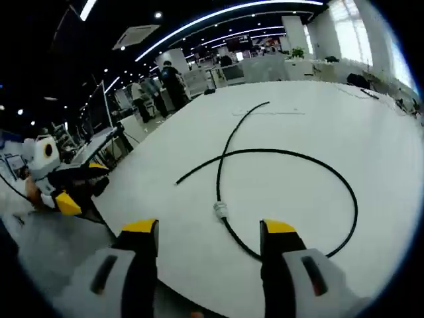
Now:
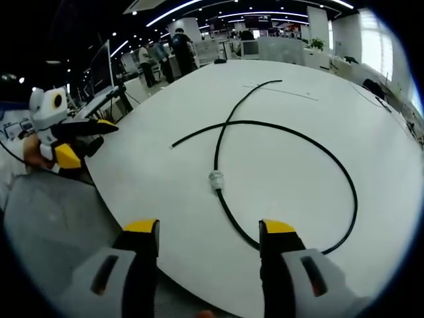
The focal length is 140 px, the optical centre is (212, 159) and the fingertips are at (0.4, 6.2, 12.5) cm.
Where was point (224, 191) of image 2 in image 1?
[229, 219]
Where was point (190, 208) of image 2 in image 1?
[198, 236]
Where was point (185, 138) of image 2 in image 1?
[187, 175]
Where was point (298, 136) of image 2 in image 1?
[294, 155]
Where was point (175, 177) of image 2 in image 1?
[181, 211]
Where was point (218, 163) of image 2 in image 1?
[221, 194]
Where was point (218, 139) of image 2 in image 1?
[218, 171]
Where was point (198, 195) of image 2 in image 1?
[204, 225]
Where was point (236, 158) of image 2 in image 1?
[237, 187]
